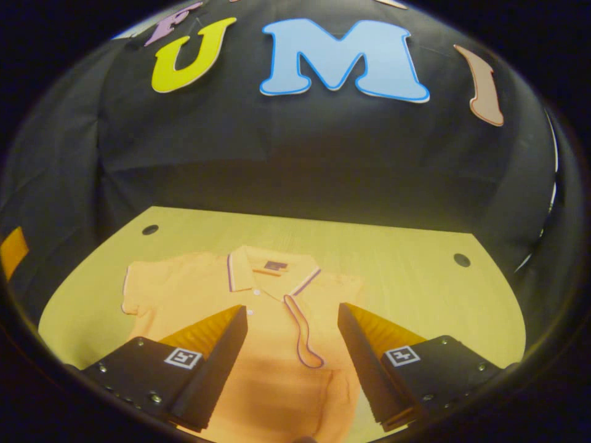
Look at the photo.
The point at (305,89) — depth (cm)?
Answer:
about 32.1cm
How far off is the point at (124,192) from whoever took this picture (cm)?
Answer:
about 52.1cm
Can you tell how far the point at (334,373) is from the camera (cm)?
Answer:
about 16.7cm
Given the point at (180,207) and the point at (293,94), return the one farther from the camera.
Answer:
the point at (180,207)
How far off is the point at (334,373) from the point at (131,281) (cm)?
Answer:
about 40.8cm
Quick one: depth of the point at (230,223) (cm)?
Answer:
about 48.0cm
